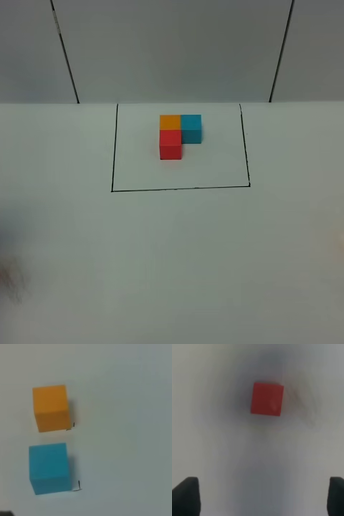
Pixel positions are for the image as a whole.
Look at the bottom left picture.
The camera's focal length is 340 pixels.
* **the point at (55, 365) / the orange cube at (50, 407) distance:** 0.118 meters
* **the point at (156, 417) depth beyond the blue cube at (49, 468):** 0.083 meters
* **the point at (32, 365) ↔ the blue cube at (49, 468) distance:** 0.199 meters
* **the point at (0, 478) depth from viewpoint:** 0.401 meters
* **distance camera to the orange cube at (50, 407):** 0.407 meters
